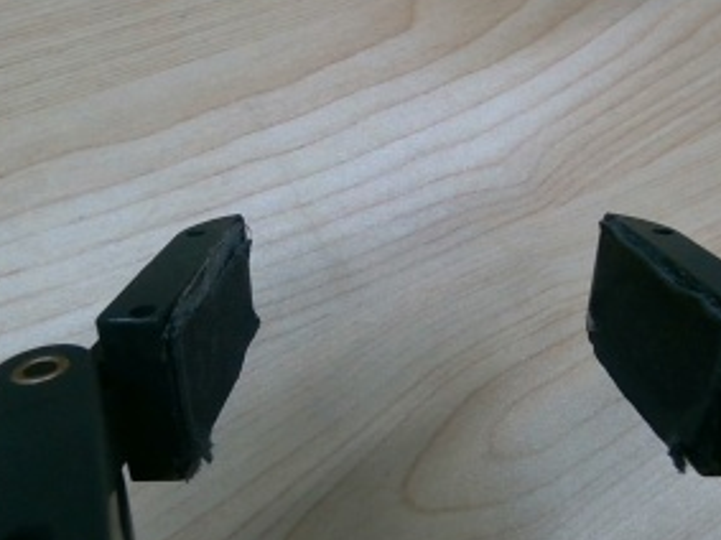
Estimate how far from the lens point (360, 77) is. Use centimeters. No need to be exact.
Roughly 16 cm from the viewpoint.
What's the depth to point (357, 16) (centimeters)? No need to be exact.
It's 17 cm away.
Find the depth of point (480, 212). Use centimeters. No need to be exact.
Maybe 15 cm.
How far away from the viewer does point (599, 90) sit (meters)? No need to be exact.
Approximately 0.17 m.
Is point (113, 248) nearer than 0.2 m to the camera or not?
yes
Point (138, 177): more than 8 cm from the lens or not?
yes
